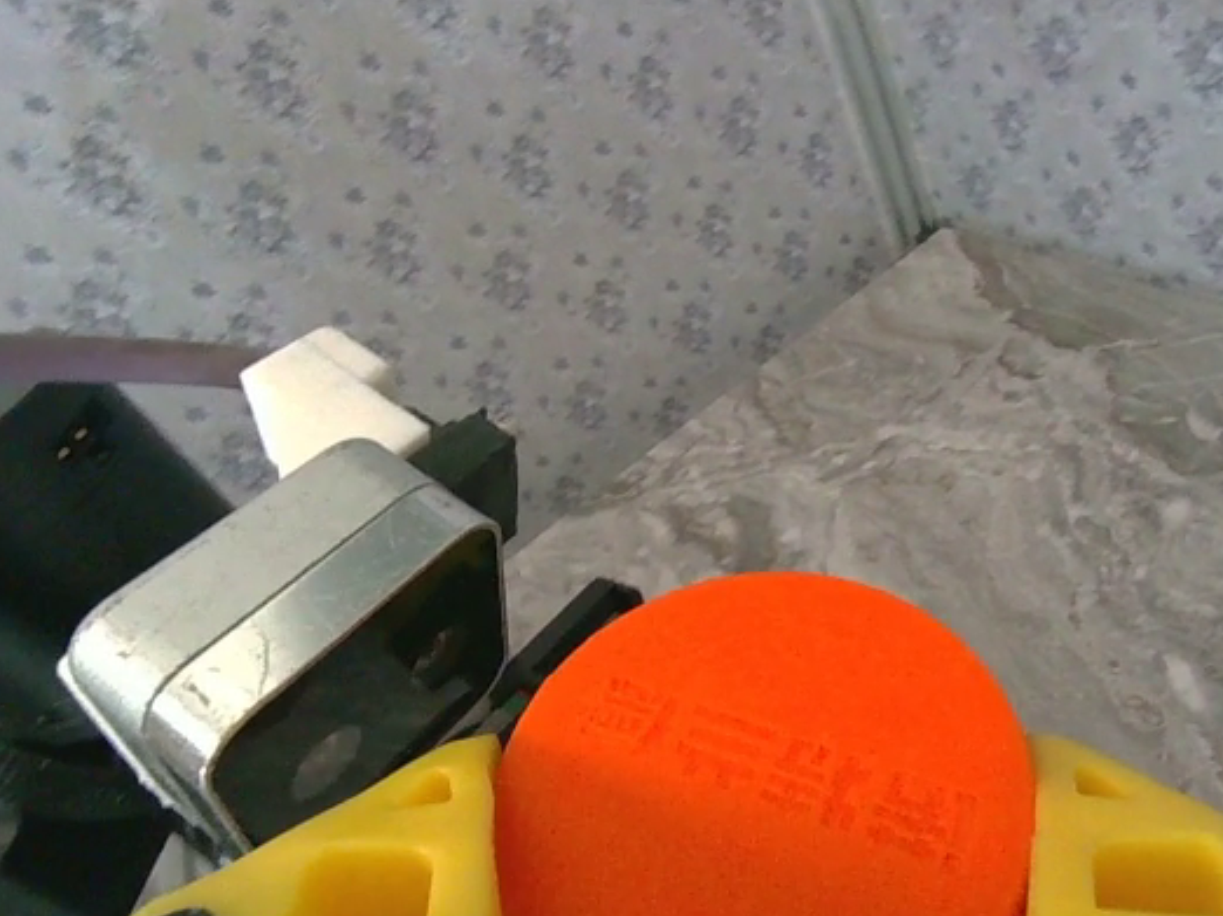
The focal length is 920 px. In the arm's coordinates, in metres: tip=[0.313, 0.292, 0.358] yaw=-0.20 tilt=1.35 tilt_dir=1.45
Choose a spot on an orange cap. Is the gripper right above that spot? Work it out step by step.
Orange cap: pixel (769, 800)
Where the gripper would land: (758, 806)
Error right in the image ≈ 0.005 m
Error up in the image ≈ -0.007 m
Image right, in the arm's axes = (cos(yaw), sin(yaw)) = (cos(-0.20), sin(-0.20)) = (0.980, -0.199)
Image up, in the arm's axes = (-sin(yaw), cos(yaw)) = (0.199, 0.980)
Move = error right · image right + error up · image up = 0.005 · (0.980, -0.199) + (-0.007) · (0.199, 0.980) = (0.004, -0.008) m
New position = tip + move = (0.313, 0.292) + (0.004, -0.008) = (0.317, 0.284) m
Length of the move = √(0.004² + (-0.008)²) = 0.009 m
Lined up (within 0.02 m)? 0.009 < 0.02, so yes
